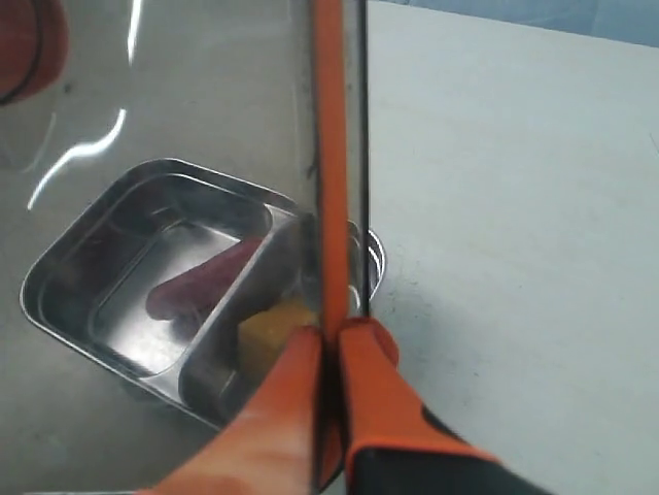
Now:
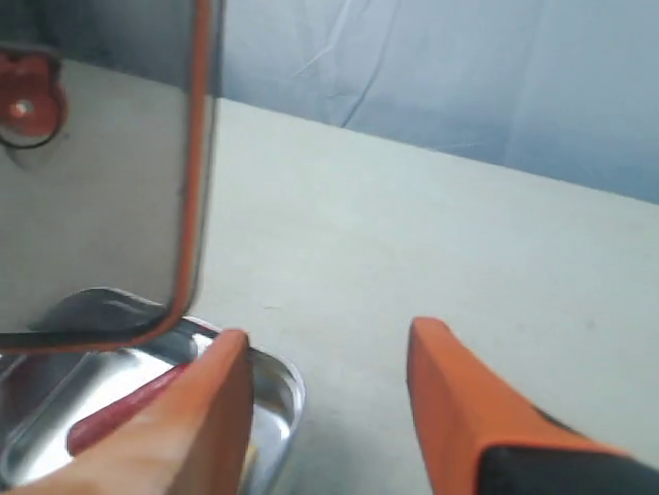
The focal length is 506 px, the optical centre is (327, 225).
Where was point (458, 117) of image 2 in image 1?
out of view
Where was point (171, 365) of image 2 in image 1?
[240, 239]
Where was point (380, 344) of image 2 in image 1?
[464, 217]
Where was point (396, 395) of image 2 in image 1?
[484, 267]
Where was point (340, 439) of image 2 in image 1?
[423, 309]
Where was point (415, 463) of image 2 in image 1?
[506, 333]
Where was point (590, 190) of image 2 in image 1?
out of view
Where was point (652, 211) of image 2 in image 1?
out of view
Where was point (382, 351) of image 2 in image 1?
[467, 223]
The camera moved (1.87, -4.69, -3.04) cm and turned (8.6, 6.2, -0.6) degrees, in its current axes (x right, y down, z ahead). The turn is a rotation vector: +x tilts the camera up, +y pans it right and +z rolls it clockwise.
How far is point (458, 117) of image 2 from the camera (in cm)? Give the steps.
Match in image 1: out of view, so can't triangulate
Depth by eye ≈ 65.2 cm
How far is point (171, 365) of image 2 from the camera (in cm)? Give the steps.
Match in image 1: (240, 239)
Lens distortion: small
With the camera's turn undone = (240, 239) rotated by (-8.6, -6.2, 0.6) degrees = (180, 316)
Shift in y = 316 − 365 = -49 px
Pixels from centre = 316 − 225 = 91 px
Depth = (focal length × move down − pixels from centre × move ahead) ÷ shift = (506 × (-4.69) − 91 × (-3.04)) ÷ (-49) = (-2373.14 − (-276.64)) ÷ (-49) = -2096.5 ÷ (-49) = 42.8 cm
